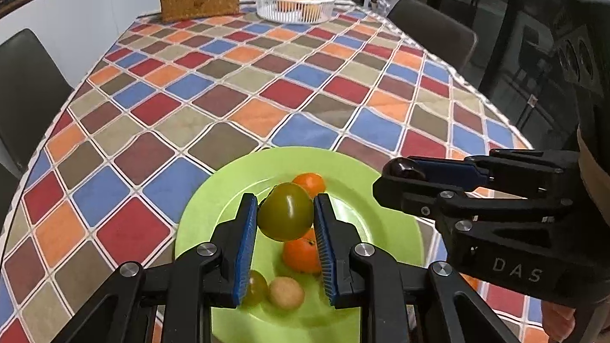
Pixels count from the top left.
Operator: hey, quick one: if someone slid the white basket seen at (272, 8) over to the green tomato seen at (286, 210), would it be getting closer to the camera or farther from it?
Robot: closer
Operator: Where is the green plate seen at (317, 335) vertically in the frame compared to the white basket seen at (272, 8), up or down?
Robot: down
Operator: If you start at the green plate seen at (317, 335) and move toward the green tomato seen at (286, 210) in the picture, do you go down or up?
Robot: up
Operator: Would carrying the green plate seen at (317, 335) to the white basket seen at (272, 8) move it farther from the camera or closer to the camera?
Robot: farther
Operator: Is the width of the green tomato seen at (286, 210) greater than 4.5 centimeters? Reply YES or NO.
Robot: NO
